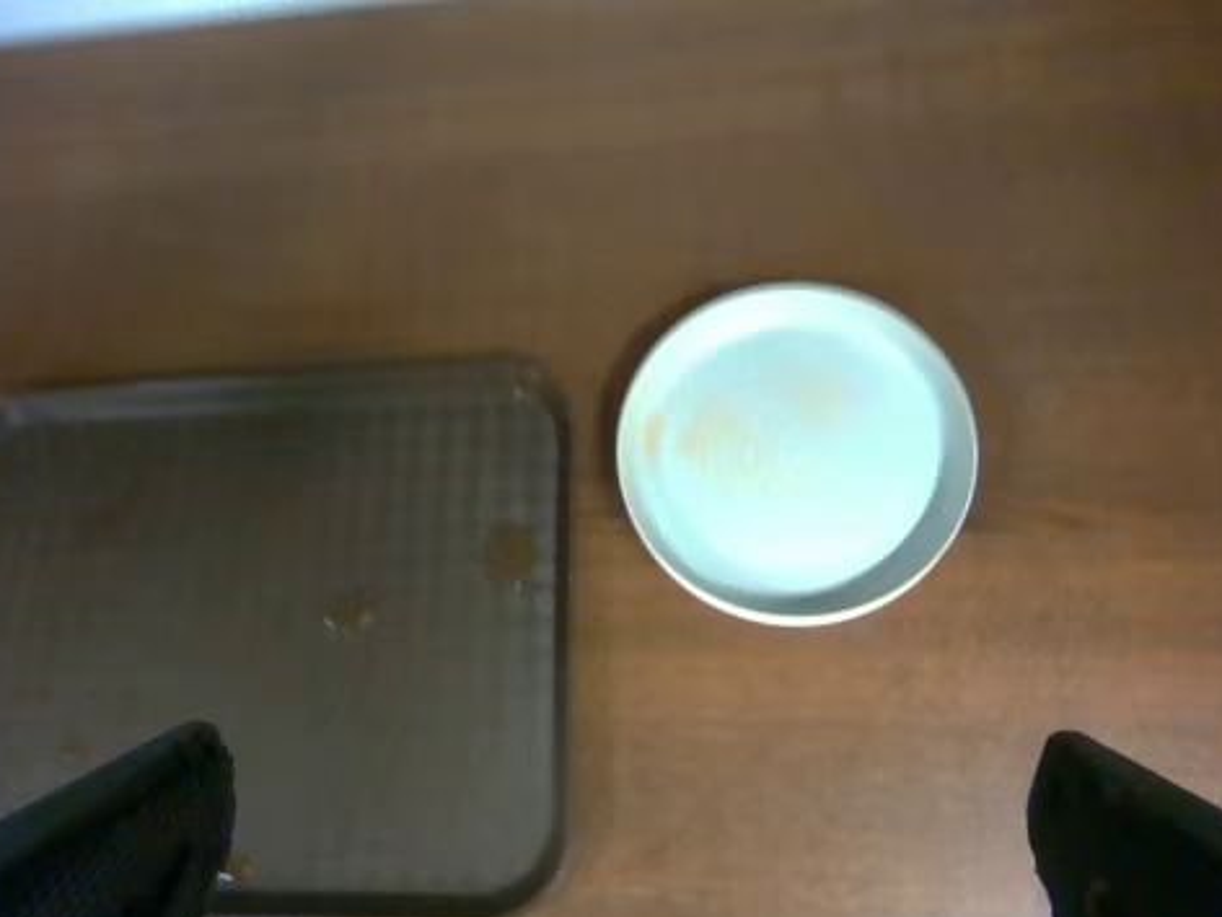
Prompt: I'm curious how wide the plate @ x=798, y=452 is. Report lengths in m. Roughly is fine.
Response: approx. 0.20 m

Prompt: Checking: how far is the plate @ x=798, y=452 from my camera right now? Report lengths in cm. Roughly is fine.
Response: approx. 47 cm

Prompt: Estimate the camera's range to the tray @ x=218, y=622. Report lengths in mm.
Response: approx. 481 mm

